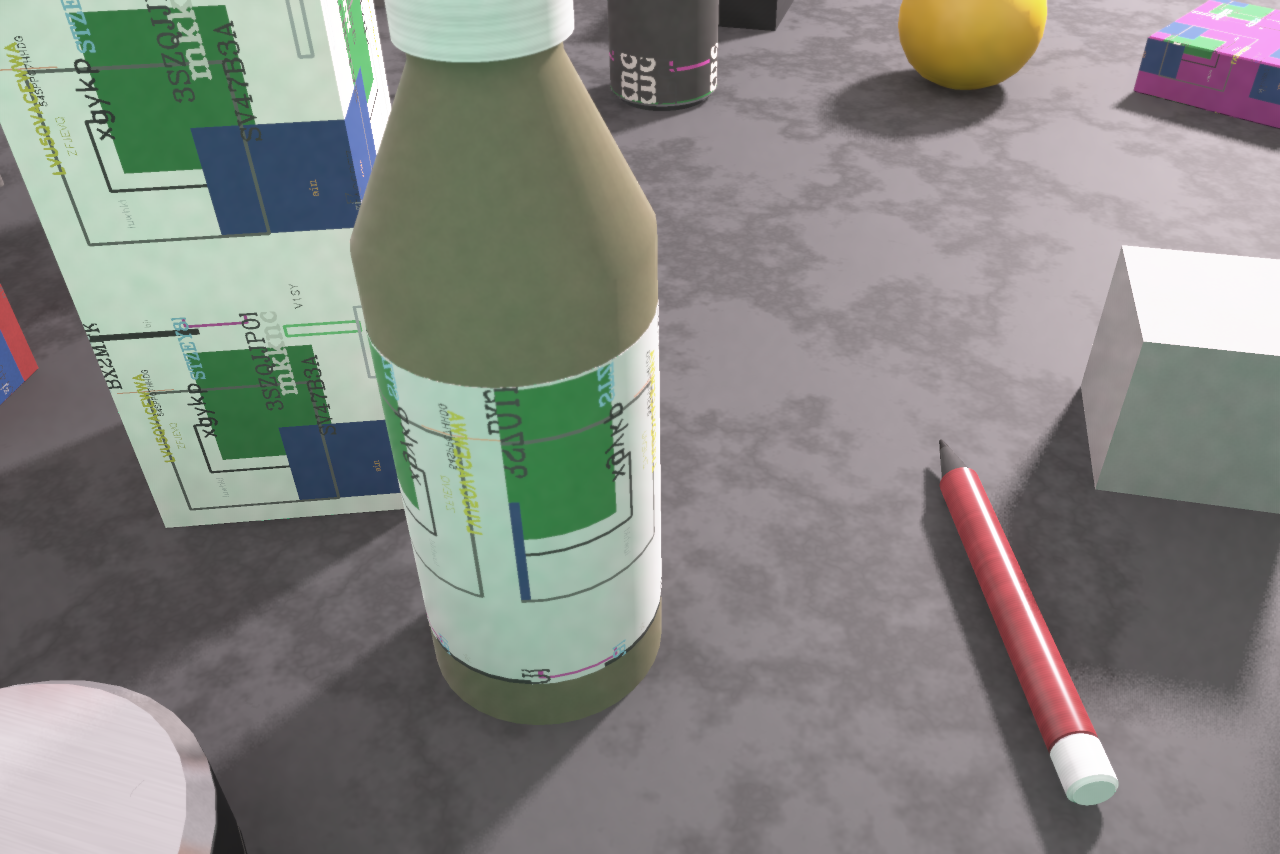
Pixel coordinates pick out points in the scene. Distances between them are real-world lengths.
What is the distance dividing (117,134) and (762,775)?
19.6 cm

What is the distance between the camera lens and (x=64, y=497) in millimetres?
312

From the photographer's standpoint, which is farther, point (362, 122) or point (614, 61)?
point (614, 61)

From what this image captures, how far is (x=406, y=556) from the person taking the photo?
0.291 m

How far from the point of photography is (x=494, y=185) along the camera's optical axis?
173 mm

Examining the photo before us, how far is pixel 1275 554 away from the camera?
0.934ft

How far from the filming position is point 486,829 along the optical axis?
8.94 inches

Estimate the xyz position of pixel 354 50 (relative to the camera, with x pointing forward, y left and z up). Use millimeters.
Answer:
(252, 67, 88)

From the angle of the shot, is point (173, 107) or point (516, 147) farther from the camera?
point (173, 107)

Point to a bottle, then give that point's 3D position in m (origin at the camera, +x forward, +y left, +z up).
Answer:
(516, 360), at (0.184, 0.021, 0.011)

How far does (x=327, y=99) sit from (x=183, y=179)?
38 mm

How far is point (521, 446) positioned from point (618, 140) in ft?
1.091

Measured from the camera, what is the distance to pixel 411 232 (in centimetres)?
17.7

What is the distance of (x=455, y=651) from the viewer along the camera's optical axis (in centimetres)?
24.1

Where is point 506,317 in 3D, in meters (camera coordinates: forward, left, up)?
(0.178, 0.022, 0.018)

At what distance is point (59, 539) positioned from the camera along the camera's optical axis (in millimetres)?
298

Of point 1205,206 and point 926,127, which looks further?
point 926,127

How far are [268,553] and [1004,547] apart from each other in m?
0.195
